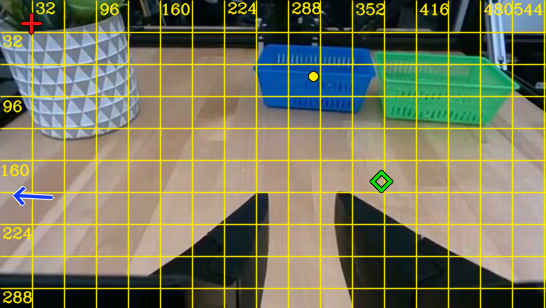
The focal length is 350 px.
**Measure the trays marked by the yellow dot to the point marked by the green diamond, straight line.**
Just about 16.0 centimetres.

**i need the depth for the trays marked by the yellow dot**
Estimated at 42.6 centimetres.

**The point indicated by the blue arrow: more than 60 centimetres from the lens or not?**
No.

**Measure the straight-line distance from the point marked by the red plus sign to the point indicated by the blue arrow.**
Approximately 17.3 centimetres.

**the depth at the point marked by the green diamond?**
34.0 centimetres from the camera.

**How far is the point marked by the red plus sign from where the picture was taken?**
Depth: 33.8 centimetres.

